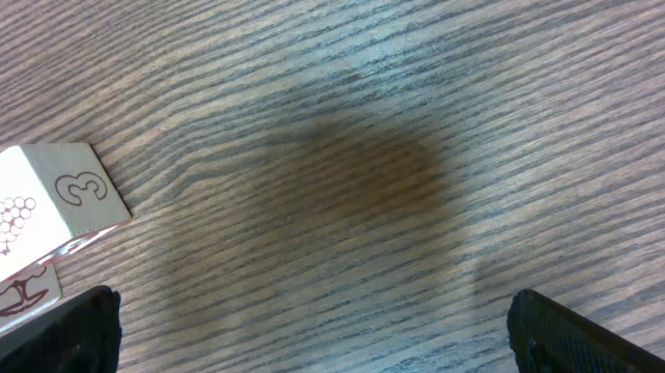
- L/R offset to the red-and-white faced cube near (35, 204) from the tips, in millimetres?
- About 81 mm to the left.
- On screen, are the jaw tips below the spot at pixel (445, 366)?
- No.
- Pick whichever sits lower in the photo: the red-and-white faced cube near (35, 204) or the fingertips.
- In the photo, the fingertips appear lower than the red-and-white faced cube near (35, 204).
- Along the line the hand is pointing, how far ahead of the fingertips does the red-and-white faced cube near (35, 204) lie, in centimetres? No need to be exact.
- Approx. 2 cm.
